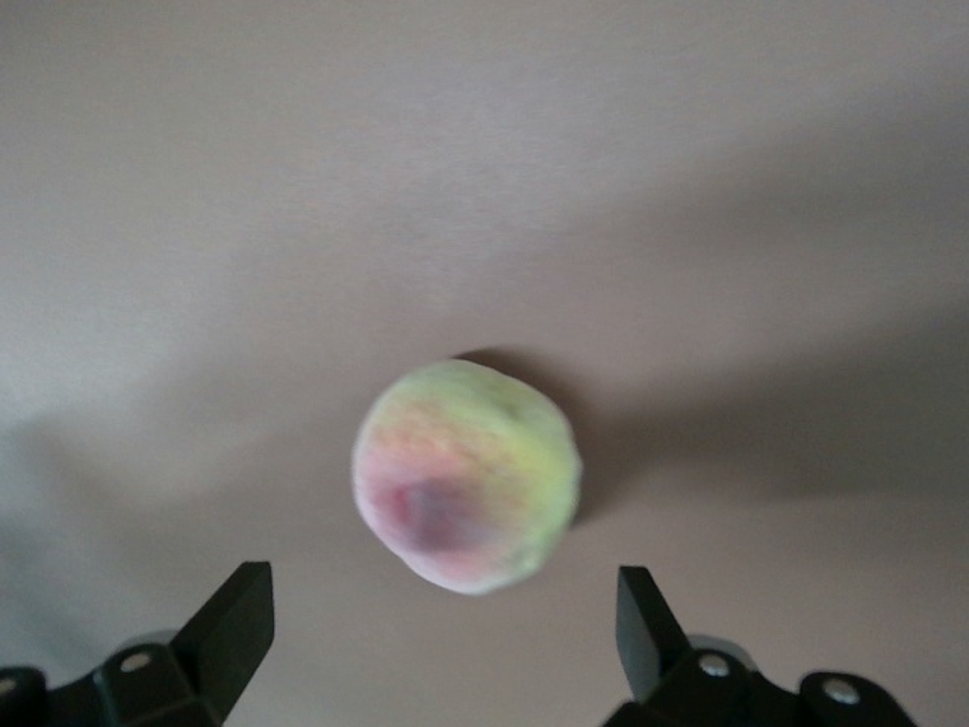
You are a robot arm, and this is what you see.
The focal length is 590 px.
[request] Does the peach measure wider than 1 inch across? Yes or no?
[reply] yes
